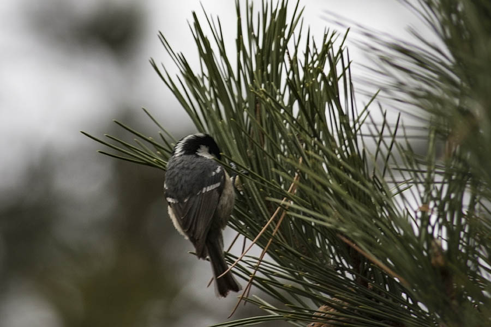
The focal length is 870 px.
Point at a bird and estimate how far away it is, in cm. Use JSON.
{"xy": [201, 201], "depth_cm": 54.8}
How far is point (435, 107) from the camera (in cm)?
30.5
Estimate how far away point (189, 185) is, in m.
0.554
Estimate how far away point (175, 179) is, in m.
0.552
